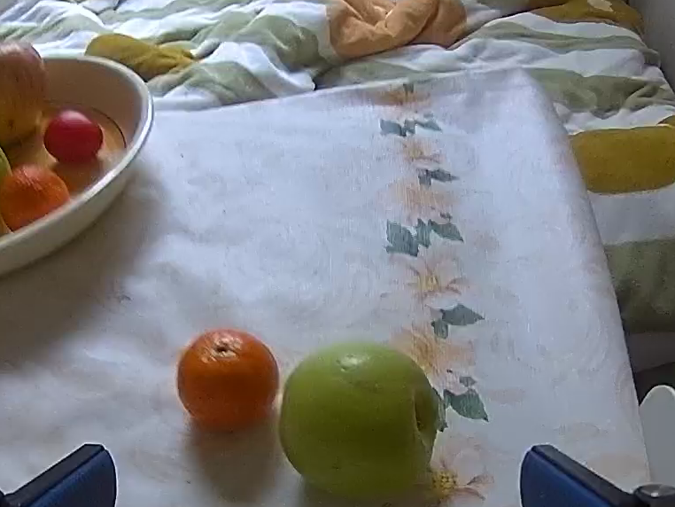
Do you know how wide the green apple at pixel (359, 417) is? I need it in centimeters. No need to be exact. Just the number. 5
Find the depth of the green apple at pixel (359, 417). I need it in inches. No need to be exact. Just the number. 8
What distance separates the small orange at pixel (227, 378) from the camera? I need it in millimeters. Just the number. 224
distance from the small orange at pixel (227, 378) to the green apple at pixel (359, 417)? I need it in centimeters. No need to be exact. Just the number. 5
